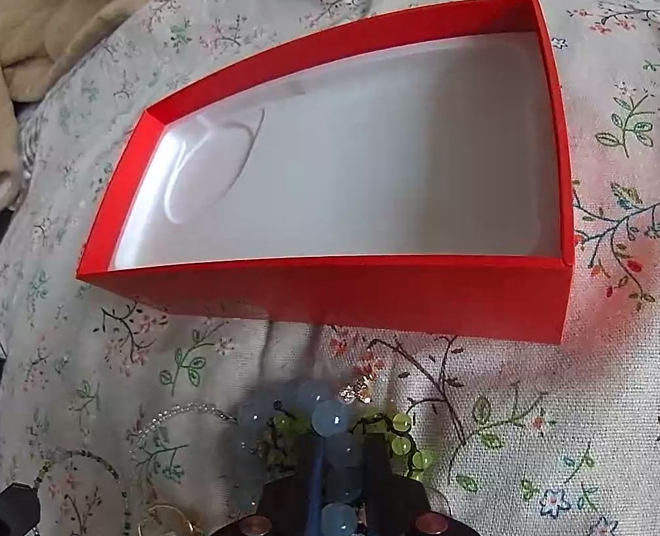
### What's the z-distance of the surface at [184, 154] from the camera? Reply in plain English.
The depth is 180 mm.

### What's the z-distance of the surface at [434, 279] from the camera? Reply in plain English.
The depth is 79 mm.

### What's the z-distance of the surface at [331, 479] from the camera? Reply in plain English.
The depth is 108 mm.

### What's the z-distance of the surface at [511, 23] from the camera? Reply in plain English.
The depth is 100 mm.

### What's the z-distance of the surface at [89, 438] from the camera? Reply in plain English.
The depth is 186 mm.

